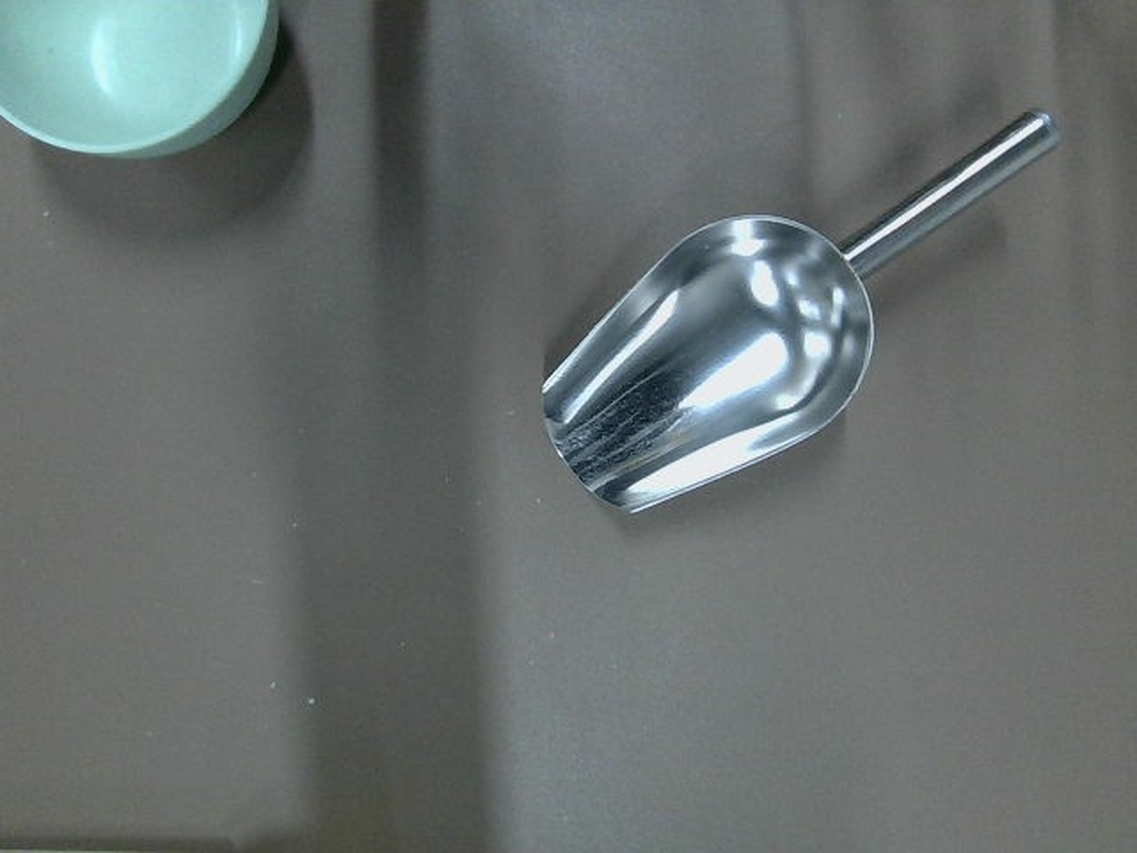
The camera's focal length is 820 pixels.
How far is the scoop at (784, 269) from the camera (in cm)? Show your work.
Actual span ≈ 8.0 cm
Endpoints: (734, 218), (872, 357)
Apparent span = √((872 - 734)² + (357 - 218)²) = 196 px
Distance = focal length · actual span / apparent span = 820 · 8.0 / 196 = 33.5 cm
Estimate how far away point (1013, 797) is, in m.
0.38
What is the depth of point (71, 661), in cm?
39.0
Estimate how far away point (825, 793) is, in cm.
38.0
